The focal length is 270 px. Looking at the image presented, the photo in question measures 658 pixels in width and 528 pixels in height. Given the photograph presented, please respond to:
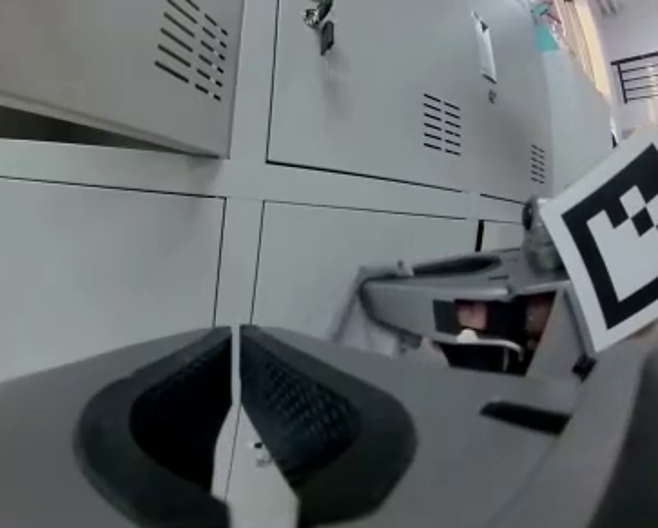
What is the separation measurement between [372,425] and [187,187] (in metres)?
0.178

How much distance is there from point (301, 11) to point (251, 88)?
97 mm

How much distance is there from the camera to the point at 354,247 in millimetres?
260

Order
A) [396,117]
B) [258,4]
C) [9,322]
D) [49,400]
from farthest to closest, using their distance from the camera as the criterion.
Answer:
[396,117] → [258,4] → [9,322] → [49,400]

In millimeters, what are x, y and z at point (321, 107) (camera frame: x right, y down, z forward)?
(0, -131, 213)

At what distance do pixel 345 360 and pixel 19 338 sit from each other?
24.0cm

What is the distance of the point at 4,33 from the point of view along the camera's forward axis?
0.084 ft

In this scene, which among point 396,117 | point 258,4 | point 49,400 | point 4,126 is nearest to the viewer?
point 49,400

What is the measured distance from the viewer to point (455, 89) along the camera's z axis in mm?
301

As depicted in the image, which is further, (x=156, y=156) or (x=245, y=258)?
(x=245, y=258)

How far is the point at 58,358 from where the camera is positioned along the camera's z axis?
149mm

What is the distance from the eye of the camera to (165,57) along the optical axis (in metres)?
0.103

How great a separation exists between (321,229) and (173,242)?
0.404 feet

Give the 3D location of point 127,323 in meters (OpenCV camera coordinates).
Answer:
(-0.146, 0.054, 0.172)

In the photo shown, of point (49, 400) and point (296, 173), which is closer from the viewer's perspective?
point (49, 400)

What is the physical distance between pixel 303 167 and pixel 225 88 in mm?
90

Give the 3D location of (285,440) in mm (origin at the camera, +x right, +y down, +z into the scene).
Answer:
(-12, 63, 94)

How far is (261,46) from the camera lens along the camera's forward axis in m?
0.172

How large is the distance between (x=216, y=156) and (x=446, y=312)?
0.595ft

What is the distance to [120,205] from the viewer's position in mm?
149

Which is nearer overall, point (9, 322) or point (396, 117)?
point (9, 322)

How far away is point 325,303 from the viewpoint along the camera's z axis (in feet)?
0.846

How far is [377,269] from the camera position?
0.698 ft
